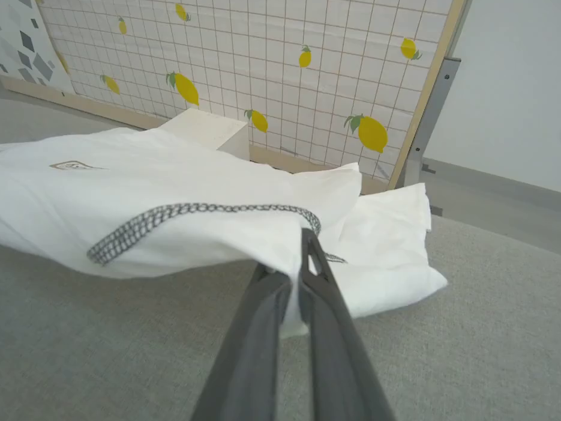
How far away from the viewer does the surface at x=397, y=74 sit (millimetres)? Just the number.
661
Camera distance of the surface at x=243, y=118 (millimetres)? Just the number.
921
Report the depth value at the surface at x=438, y=56. Measure in millimetres. Just the number.
607
how far away is the surface at x=69, y=70 from the camera in this shot
Measure in millimetres. Just the number.
1120
Tell me the distance between the camera and the surface at x=528, y=163. Measure in millimetres. Just the number.
817
Give me the range from the camera to the surface at x=441, y=306. Measure in millimetres. Just the number.
233
So how far away from us is the surface at x=516, y=74 in this picture (millimetres)? Just the number.
704
